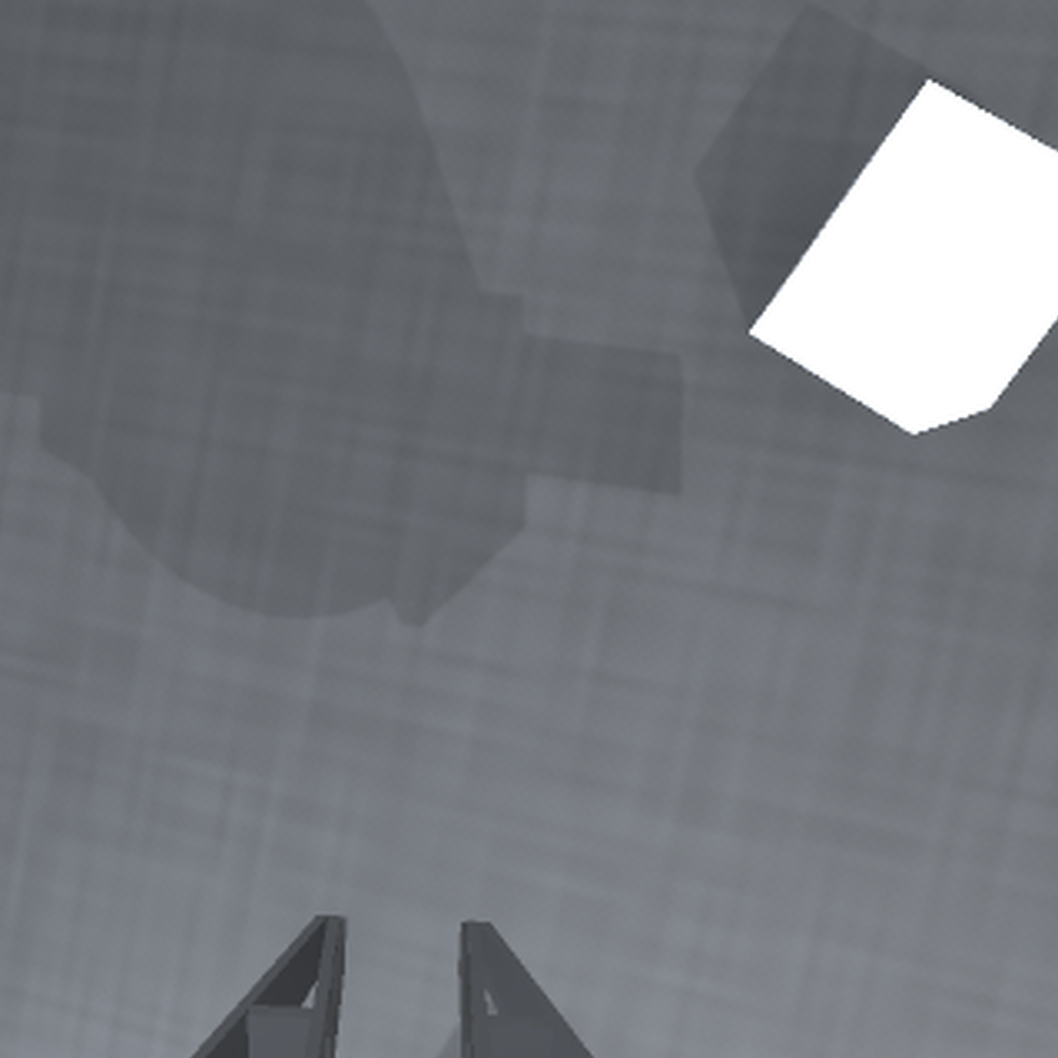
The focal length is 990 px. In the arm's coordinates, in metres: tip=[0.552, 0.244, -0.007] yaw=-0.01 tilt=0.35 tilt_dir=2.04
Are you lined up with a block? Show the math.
Block: pixel (943, 263)
Going straight down, the gripper lands at: (456, 826)
Error right in the image ~ 0.070 m
Error up in the image ~ 0.096 m
Image right, in the arm's axes = (cos(yaw), sin(yaw)) = (cos(-0.01), sin(-0.01)) = (1.000, -0.010)
Image up, in the arm's axes = (-sin(yaw), cos(yaw)) = (0.010, 1.000)
Move = error right * image right + error up * image up = 0.070 * (1.000, -0.010) + 0.096 * (0.010, 1.000) = (0.071, 0.095) m
Goal = tip + move = (0.552, 0.244) + (0.071, 0.095) = (0.623, 0.339) m
Length of the move = sqrt(0.071**2 + 0.095**2) = 0.119 m
Lined up (within 0.02 m)? 0.119 >= 0.02, so no
